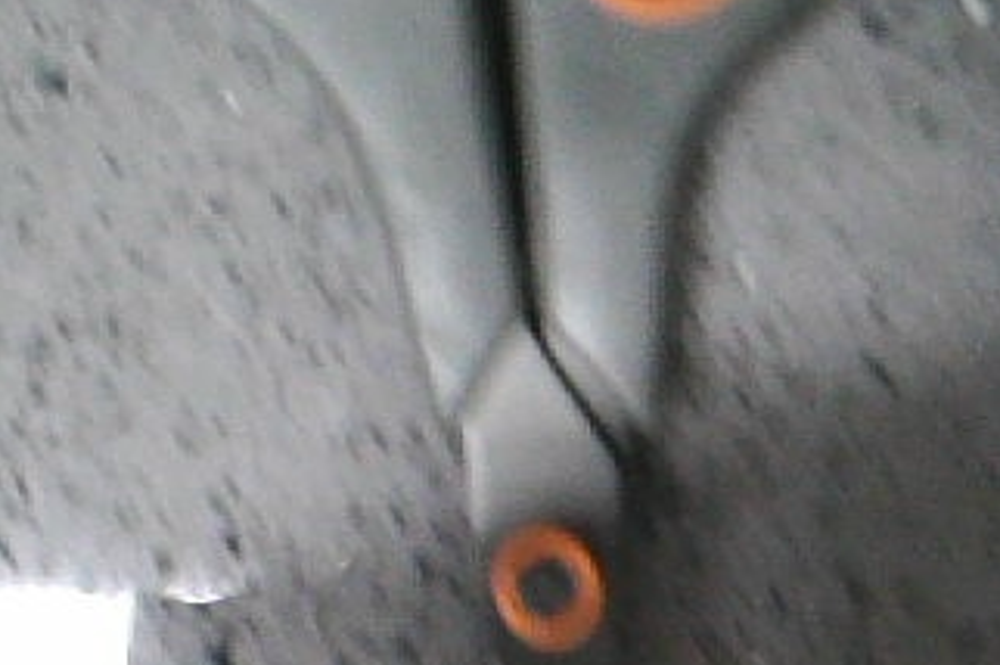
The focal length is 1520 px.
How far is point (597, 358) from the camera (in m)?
0.151
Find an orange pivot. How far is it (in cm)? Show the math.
Pixel: (551, 595)
Endpoints: (548, 523), (548, 651)
Apparent span = 651 - 523 = 128 px
Real span ~ 1.3 cm
Distance from the camera = focal length * real span / apparent span = 1520 * 1.3 / 128 = 15.4 cm
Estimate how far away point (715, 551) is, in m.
0.159
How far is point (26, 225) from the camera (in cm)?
16.0
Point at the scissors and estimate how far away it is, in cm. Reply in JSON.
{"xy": [523, 88], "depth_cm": 14.9}
